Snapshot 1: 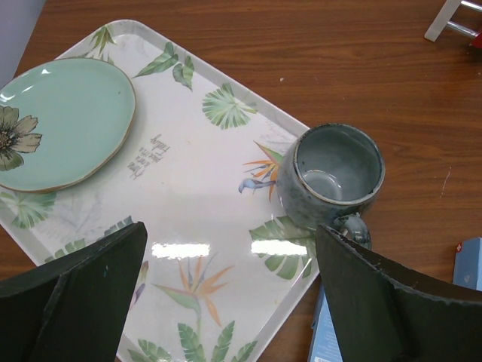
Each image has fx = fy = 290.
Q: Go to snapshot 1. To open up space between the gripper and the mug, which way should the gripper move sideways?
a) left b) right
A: a)
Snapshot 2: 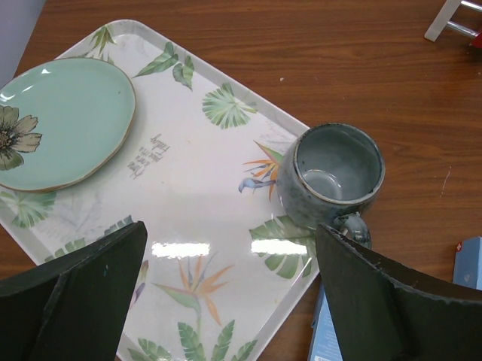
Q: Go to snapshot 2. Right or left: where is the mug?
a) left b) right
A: b)
